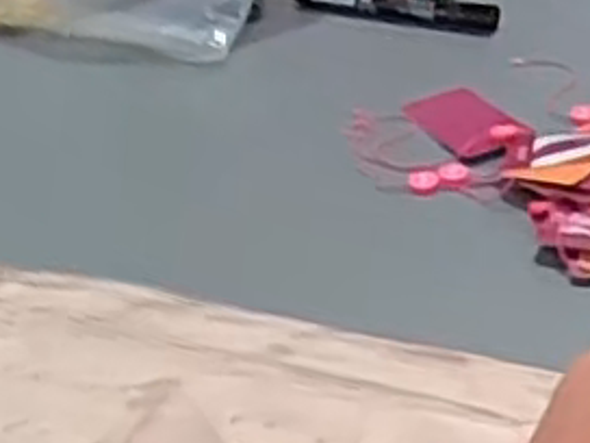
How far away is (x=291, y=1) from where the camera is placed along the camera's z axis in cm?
85.6

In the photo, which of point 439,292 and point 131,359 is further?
point 439,292

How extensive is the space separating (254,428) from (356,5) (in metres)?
0.40

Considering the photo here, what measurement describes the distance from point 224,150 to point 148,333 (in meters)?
0.28

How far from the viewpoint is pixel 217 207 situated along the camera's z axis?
34.13 inches

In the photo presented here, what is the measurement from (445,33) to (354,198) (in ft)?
0.39

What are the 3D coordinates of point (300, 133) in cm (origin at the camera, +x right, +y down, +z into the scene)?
(0.4, -5.4, 81.7)

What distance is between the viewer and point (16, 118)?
2.901 feet

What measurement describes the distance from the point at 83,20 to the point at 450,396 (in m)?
0.43

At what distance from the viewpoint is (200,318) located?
0.57m

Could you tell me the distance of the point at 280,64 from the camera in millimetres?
803

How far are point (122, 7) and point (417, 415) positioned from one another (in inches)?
17.79

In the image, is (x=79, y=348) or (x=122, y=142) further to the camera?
(x=122, y=142)

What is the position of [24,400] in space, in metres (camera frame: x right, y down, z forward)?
(-0.104, 0.069, 0.526)

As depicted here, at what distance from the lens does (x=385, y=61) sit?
31.75 inches

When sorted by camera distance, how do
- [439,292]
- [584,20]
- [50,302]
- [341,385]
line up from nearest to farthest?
[341,385] < [50,302] < [439,292] < [584,20]

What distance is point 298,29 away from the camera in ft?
2.69

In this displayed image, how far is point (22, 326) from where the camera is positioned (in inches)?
22.91

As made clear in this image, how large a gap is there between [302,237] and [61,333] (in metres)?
0.31

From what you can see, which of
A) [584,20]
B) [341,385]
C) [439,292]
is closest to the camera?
[341,385]

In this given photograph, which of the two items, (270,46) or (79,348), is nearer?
(79,348)

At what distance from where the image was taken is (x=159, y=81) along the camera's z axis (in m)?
0.82

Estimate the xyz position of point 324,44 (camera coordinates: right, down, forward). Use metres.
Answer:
(0.018, -0.109, 0.810)
